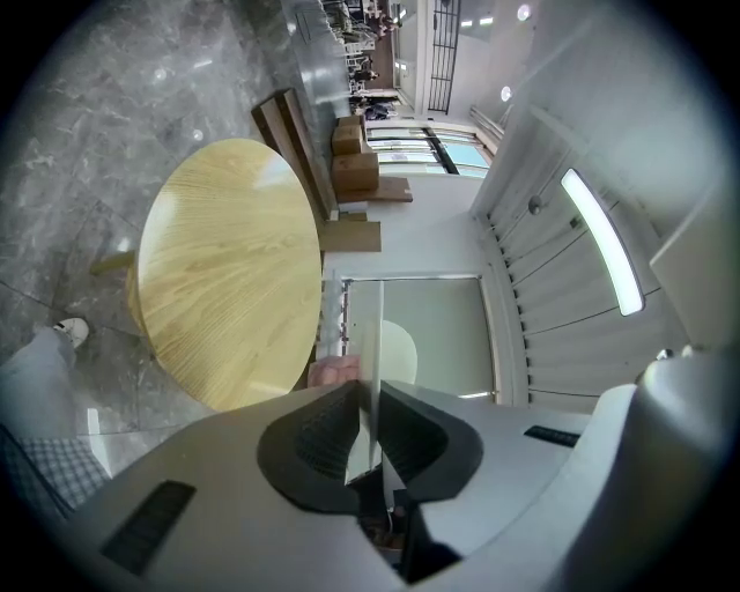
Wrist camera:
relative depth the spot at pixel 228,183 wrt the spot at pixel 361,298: -2.27 meters
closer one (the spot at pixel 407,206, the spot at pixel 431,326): the spot at pixel 431,326
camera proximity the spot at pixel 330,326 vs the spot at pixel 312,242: the spot at pixel 312,242
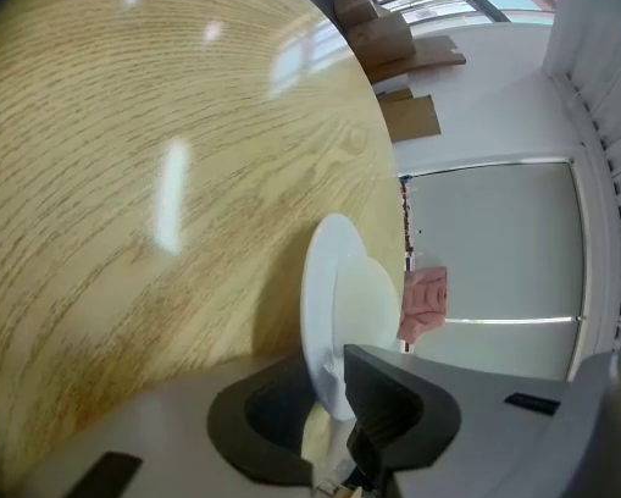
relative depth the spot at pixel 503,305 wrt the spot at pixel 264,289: 1.16 meters
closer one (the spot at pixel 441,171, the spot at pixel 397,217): the spot at pixel 397,217
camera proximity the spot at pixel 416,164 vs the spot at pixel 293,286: the spot at pixel 293,286
